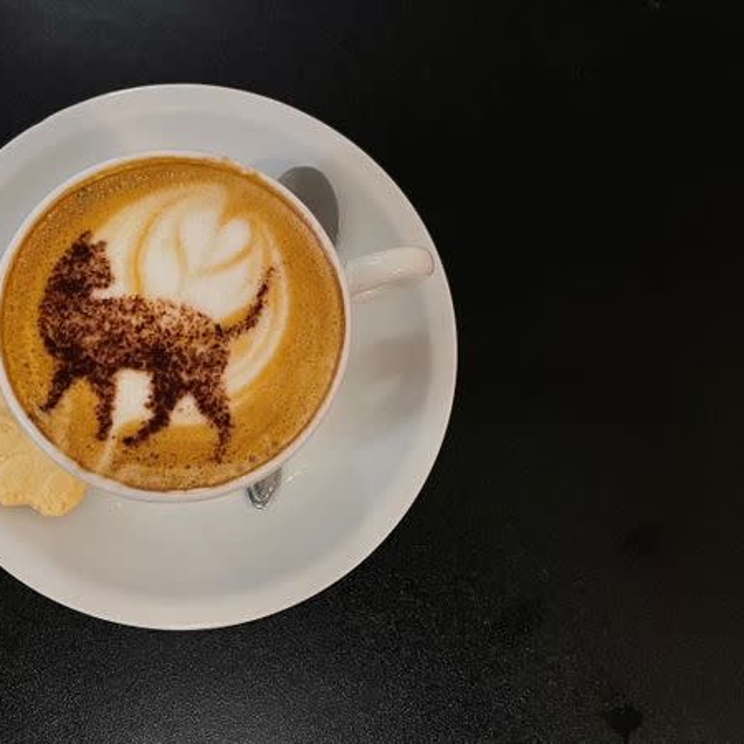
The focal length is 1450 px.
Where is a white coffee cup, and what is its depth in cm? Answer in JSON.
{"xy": [349, 280], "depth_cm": 38.1}
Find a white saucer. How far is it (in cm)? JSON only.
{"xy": [215, 531], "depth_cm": 40.9}
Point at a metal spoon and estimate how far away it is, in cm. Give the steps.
Location: (326, 219)
Endpoints: (263, 506), (316, 169)
Span in pixels = √((316 − 263)² + (506 − 169)²) = 341 px
Real span ≈ 9.7 cm
Distance from the camera = focal length × real span / span in pixels = 1450 × 9.7 / 341 = 41.2 cm
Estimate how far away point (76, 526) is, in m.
0.406
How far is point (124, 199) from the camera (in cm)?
39.0
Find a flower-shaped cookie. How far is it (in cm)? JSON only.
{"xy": [17, 462], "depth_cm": 39.5}
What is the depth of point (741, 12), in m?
0.460
